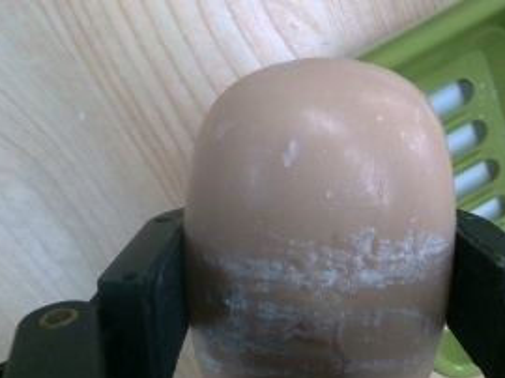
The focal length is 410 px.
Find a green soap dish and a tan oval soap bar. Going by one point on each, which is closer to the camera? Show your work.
Green soap dish: at (494, 57), depth ≈ 15.7 cm
Tan oval soap bar: at (320, 208), depth ≈ 6.8 cm
Compare the depths: 6.8 < 15.7
Answer: tan oval soap bar
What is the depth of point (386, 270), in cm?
7.1
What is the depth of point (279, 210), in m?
0.068
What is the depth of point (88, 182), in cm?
15.1
